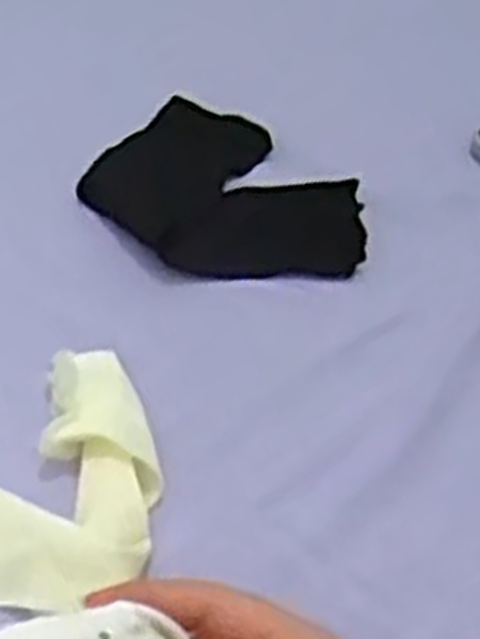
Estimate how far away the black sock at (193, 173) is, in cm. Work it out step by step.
Edge pixels: (115, 144), (350, 277)
Real size ~ 13.6 cm
Size in the image = sqrt((350 - 115)**2 + (277 - 144)**2) = 270 px
Focal length ~ 1190 px
Depth = focal length * real size / size in the image = 1190 * 13.6 / 270 = 59.9 cm
